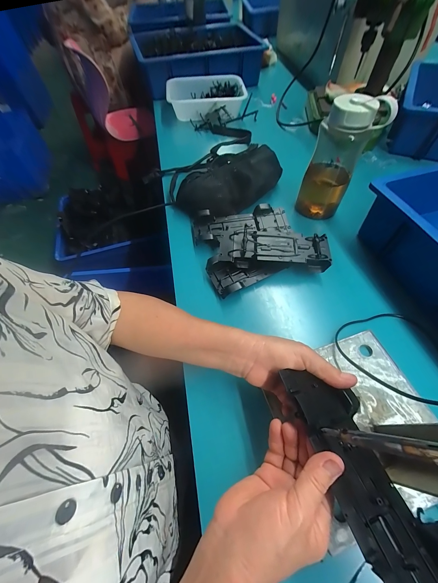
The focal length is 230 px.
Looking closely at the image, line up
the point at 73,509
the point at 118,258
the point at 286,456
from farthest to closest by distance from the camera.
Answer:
1. the point at 118,258
2. the point at 286,456
3. the point at 73,509

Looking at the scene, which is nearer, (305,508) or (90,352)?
(305,508)

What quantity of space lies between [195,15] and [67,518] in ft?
4.94

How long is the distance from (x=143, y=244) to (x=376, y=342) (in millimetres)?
935

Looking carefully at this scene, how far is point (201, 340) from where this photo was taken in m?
0.30

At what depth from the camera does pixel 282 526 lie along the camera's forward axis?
0.18 meters

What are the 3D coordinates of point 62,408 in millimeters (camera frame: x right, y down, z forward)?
(-122, 91, 180)

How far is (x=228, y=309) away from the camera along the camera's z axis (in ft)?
1.33

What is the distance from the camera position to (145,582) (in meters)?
0.20

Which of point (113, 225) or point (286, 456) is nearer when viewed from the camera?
point (286, 456)

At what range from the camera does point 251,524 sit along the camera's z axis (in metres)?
0.18

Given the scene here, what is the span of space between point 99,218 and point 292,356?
1.10m

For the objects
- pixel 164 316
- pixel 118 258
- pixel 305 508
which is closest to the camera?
pixel 305 508

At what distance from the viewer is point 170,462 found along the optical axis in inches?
13.35

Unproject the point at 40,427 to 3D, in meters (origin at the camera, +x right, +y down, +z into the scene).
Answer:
(-0.126, 0.096, 0.163)

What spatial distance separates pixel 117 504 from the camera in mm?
190

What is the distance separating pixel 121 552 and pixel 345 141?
594 mm

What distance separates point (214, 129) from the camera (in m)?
0.72

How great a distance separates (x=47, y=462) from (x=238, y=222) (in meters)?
0.45

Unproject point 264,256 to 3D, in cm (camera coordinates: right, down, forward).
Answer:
(8.0, -6.1, 40.8)

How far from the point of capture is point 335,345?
13.96 inches

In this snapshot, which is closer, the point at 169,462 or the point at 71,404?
the point at 71,404

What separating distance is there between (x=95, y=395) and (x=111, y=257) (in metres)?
0.95
